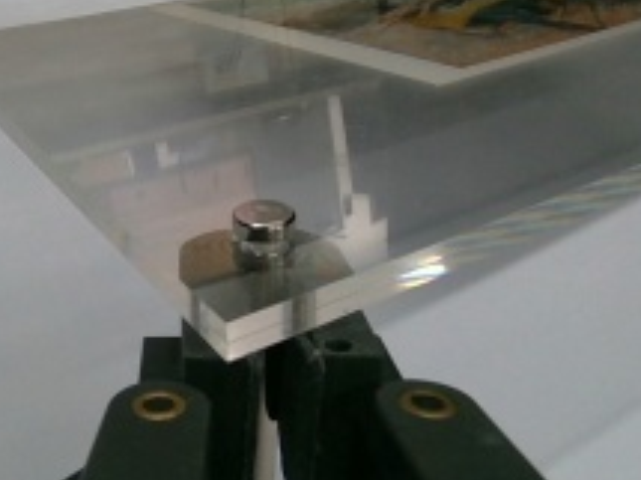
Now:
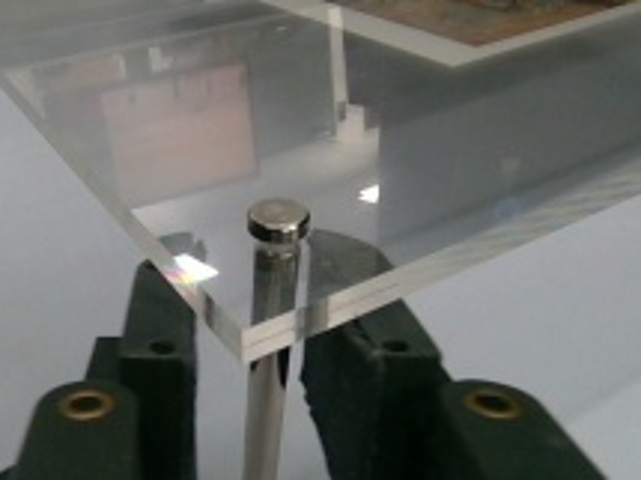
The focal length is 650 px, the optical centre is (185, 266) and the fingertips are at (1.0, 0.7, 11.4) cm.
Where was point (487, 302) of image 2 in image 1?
[474, 345]
